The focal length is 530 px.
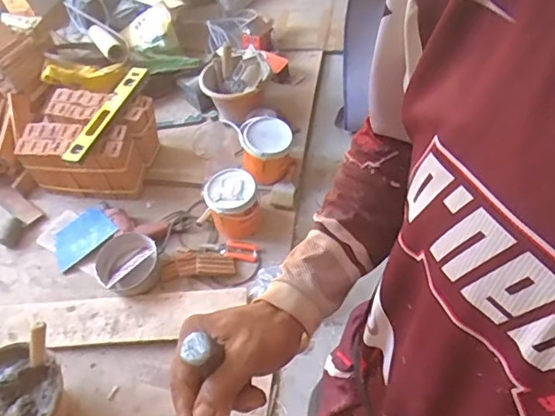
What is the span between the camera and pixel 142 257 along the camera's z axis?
1.566 m

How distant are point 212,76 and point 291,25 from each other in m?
0.567

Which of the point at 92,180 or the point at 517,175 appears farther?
the point at 92,180

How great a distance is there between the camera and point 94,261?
1646mm

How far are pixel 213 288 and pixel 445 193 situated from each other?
1325 mm

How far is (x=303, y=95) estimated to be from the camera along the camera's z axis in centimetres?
201.6

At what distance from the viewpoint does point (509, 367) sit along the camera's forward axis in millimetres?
256

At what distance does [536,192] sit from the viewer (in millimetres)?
219

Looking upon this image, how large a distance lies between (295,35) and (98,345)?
1432 mm

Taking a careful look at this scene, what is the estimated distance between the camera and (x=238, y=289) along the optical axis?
154.3 centimetres

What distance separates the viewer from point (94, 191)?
5.795 ft

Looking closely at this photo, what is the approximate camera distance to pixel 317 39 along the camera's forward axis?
2199mm

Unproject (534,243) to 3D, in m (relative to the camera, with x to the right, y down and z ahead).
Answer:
(0.107, 0.015, 0.222)

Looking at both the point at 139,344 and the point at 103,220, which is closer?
the point at 139,344

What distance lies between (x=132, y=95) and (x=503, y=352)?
5.377 ft

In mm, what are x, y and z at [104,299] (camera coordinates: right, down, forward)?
(-506, 268, 1558)

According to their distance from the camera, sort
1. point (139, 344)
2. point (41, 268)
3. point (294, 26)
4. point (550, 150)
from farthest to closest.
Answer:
point (294, 26) → point (41, 268) → point (139, 344) → point (550, 150)

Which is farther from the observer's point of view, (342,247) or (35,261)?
(35,261)

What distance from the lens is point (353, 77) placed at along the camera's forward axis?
1.805 m

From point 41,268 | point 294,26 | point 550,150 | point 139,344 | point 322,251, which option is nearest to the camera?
point 550,150

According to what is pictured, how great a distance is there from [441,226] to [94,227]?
5.137 ft

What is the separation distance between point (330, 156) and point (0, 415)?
1.222m

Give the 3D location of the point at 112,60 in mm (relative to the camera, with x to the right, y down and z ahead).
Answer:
(-610, -547, 1976)
